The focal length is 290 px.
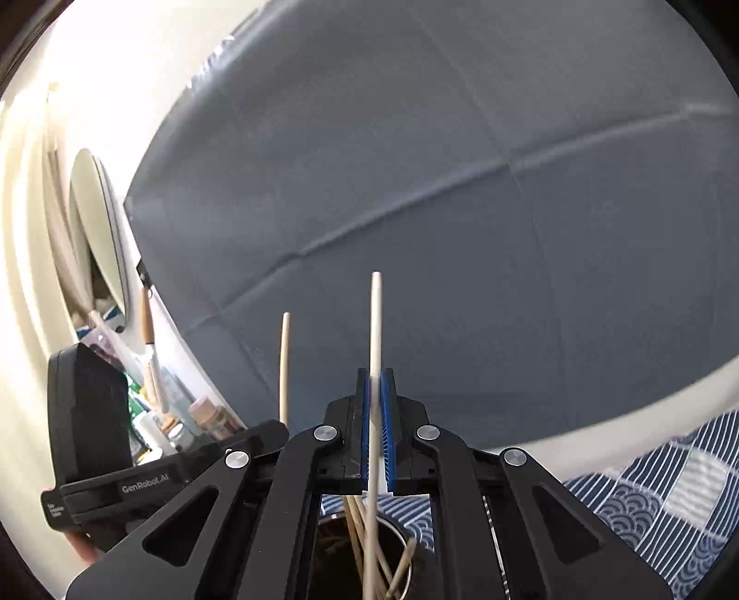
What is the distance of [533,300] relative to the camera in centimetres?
21.4

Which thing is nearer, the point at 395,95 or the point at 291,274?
the point at 395,95

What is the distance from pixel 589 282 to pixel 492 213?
105mm

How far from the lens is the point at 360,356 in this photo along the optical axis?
0.31 m

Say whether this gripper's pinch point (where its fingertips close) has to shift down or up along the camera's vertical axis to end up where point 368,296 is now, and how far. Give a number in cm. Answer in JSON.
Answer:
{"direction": "up", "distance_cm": 4.7}

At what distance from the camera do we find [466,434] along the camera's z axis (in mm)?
311

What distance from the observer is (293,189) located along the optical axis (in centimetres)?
24.9

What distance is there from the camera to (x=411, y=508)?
11.44 inches

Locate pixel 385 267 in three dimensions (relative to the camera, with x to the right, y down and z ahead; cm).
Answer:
(1.5, -3.5, 25.1)

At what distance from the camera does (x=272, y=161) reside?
24.5cm

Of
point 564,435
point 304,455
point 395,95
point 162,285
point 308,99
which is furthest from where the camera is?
point 162,285

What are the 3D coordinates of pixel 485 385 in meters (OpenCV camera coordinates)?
(0.120, 0.081, 0.269)

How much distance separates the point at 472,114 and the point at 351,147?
4.07 inches

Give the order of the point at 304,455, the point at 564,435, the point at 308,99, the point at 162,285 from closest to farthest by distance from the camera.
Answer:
the point at 304,455 → the point at 308,99 → the point at 564,435 → the point at 162,285

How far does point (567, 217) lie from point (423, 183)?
0.12 m

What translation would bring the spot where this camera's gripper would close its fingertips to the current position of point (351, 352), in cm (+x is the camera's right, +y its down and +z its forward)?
(-2.0, 1.3, 18.2)

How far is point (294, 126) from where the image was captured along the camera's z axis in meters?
0.22

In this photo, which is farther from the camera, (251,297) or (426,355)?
(251,297)

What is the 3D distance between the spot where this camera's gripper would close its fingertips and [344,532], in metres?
0.13

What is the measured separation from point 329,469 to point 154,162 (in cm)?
48.9

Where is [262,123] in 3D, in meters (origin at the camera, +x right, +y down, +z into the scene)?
(-0.107, -0.185, 0.229)

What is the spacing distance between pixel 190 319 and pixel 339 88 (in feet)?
1.40

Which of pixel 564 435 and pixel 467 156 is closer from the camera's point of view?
pixel 467 156

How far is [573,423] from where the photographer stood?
25.0 centimetres

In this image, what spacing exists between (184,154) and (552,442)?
1.981 ft

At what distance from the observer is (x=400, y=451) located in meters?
0.07

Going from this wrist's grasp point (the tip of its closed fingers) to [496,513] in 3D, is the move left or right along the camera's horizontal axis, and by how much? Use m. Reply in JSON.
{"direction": "right", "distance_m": 0.033}
